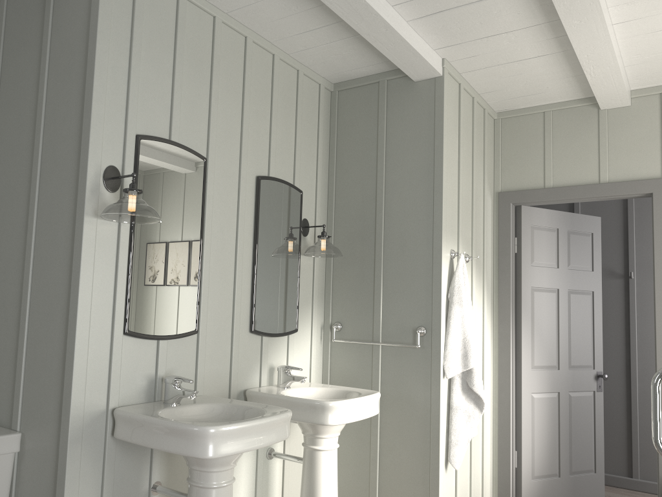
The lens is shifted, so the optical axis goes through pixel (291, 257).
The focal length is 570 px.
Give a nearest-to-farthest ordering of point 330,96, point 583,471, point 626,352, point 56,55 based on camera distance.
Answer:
point 56,55 < point 330,96 < point 583,471 < point 626,352

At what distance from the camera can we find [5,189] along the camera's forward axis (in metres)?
2.56

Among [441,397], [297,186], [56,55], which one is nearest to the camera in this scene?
[56,55]

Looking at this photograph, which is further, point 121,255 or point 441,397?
point 441,397

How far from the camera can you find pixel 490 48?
315cm

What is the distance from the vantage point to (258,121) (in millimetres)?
3088

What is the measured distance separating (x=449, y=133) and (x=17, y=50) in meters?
2.32

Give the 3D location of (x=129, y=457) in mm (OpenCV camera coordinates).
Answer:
(-662, 817, 2341)

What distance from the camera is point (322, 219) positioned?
11.8 ft

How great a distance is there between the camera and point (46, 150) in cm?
240

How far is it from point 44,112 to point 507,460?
3.48 m

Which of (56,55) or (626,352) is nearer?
(56,55)

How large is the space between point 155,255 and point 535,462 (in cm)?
301

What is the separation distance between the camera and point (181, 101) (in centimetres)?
263

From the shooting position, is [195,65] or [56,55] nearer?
[56,55]

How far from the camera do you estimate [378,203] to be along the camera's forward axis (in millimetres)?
3441

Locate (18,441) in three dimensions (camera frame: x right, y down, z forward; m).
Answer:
(-1.08, 0.73, 2.27)

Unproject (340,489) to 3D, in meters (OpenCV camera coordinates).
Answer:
(0.29, 1.39, 3.42)

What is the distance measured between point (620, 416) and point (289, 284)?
3.20 metres

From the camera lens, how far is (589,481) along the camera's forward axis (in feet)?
13.4

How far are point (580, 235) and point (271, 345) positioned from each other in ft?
8.48

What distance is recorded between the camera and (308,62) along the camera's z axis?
3.40 meters

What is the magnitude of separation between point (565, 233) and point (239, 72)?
2676 millimetres
